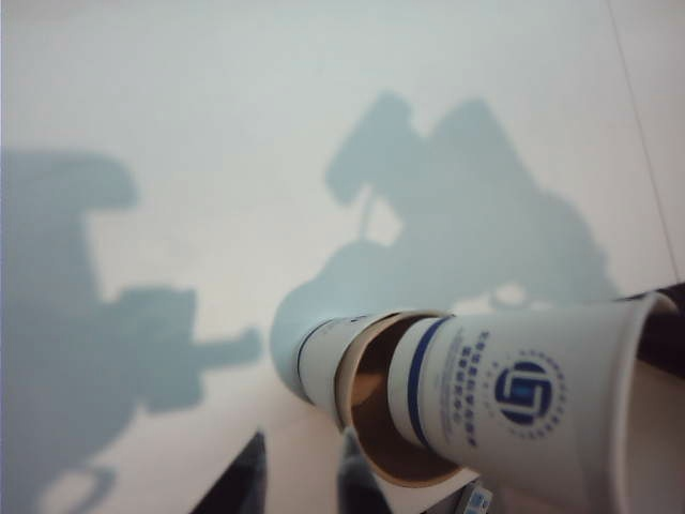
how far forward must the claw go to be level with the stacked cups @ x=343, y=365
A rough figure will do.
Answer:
97mm
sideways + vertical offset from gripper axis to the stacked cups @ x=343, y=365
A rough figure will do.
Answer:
5mm to the right, 63mm down
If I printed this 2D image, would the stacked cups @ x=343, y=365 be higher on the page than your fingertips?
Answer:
yes
